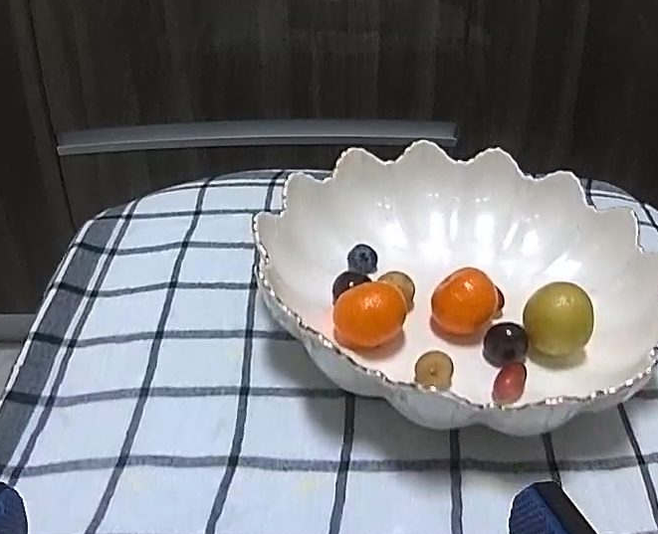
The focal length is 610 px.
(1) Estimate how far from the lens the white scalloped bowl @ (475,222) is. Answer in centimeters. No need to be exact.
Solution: roughly 49 cm
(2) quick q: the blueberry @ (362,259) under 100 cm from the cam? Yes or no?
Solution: yes
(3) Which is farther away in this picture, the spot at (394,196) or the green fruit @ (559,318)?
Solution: the spot at (394,196)
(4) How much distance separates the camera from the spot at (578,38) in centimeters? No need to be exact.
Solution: roughly 78 cm
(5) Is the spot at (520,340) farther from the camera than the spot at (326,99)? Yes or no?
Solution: no
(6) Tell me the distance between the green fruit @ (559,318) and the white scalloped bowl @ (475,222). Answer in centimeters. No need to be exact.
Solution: roughly 15 cm
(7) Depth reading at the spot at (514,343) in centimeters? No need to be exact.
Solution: roughly 37 cm
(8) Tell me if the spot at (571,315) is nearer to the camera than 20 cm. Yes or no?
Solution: no
